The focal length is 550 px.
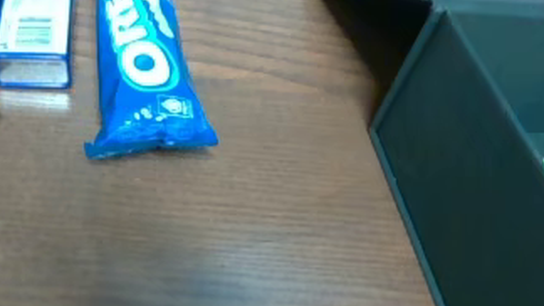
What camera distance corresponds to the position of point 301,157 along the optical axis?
0.951 feet

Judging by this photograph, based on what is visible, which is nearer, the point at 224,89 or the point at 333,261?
the point at 333,261

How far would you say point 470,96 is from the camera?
243 millimetres

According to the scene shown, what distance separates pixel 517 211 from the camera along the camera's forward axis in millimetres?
216

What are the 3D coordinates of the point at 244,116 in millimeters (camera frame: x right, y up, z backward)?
(-16, 19, -300)

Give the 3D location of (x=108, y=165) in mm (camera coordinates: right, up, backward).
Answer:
(-79, -6, -255)

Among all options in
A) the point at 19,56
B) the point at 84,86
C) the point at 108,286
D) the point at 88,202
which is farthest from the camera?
the point at 84,86

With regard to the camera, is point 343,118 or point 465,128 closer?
point 465,128

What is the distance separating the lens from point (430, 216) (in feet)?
0.864

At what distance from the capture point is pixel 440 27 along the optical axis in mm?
262

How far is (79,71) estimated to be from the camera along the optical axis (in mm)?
293

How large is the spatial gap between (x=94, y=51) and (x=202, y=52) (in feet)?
0.207

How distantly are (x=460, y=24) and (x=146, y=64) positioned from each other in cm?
14.4

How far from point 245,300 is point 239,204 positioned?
0.050 meters

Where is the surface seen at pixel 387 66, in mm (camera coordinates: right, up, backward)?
(69, 53, -360)

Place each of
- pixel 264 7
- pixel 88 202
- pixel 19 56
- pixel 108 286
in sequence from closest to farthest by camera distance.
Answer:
pixel 108 286 < pixel 88 202 < pixel 19 56 < pixel 264 7

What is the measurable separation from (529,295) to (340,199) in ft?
0.315

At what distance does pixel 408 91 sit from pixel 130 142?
0.138 meters

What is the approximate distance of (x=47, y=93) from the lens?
0.905 feet

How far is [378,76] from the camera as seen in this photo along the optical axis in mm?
351

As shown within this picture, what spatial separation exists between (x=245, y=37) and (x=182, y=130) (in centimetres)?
12.1

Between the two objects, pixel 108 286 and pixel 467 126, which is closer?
pixel 108 286

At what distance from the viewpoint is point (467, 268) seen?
238mm
